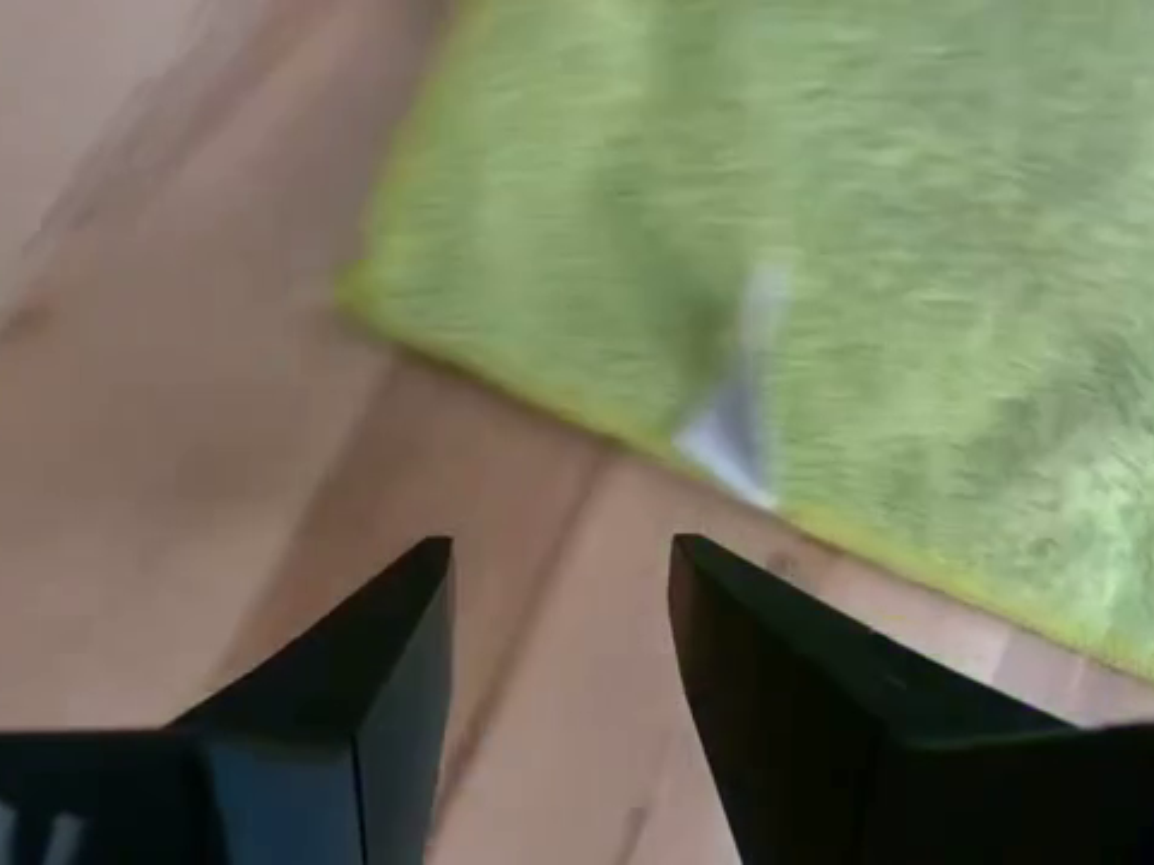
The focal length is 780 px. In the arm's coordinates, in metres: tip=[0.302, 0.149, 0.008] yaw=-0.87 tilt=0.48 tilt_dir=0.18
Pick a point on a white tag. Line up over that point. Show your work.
White tag: pixel (736, 421)
Going straight down, the gripper lands at: (527, 557)
Error right in the picture ≈ 0.039 m
Error up in the picture ≈ 0.022 m
Picture right, in the arm's axes = (cos(yaw), sin(yaw)) = (cos(-0.87), sin(-0.87)) = (0.645, -0.764)
Picture up, in the arm's axes = (-sin(yaw), cos(yaw)) = (0.764, 0.645)
Move = error right * picture right + error up * picture up = 0.039 * (0.645, -0.764) + 0.022 * (0.764, 0.645) = (0.042, -0.016) m
Target = tip + move = (0.302, 0.149) + (0.042, -0.016) = (0.344, 0.133) m
Length of the move = sqrt(0.042^2 + (-0.016)^2) = 0.045 m
Lined up to begin with (within 0.02 m)? 0.045 >= 0.02, so no
